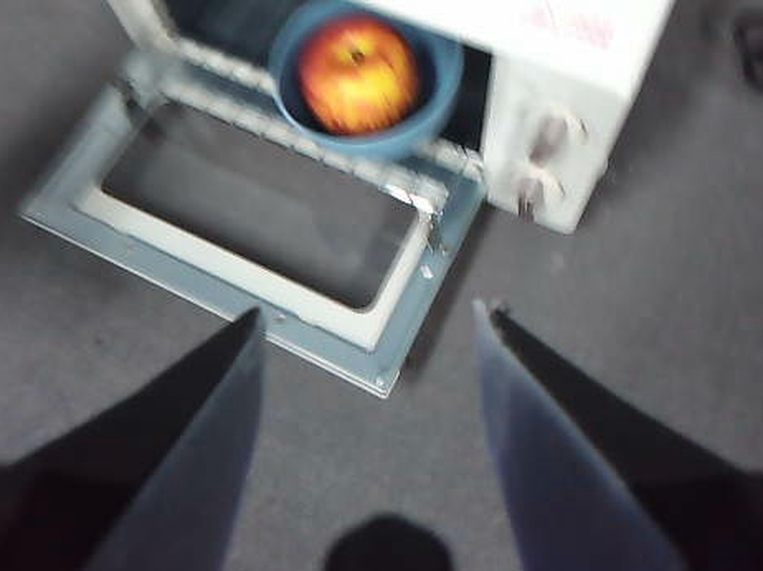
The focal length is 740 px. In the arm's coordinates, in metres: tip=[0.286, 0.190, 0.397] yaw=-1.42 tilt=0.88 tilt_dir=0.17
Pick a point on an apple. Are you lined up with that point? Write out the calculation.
Apple: at (360, 75)
Where the gripper would land if lowered straight down: (382, 522)
Gap right in the image ≈ -0.015 m
Gap up in the image ≈ 0.232 m
Image right, in the arm's axes = (cos(yaw), sin(yaw)) = (cos(-1.42), sin(-1.42)) = (0.150, -0.989)
Image up, in the arm's axes = (-sin(yaw), cos(yaw)) = (0.989, 0.150)
Move = gap right × image right + gap up × image up = -0.015 × (0.150, -0.989) + 0.232 × (0.989, 0.150) = (0.227, 0.050) m
Goal = tip + move = (0.286, 0.190) + (0.227, 0.050) = (0.513, 0.240) m
Distance to move = √(0.227² + 0.050²) = 0.232 m
Lined up (within 0.02 m)? 0.232 ≥ 0.02, so no
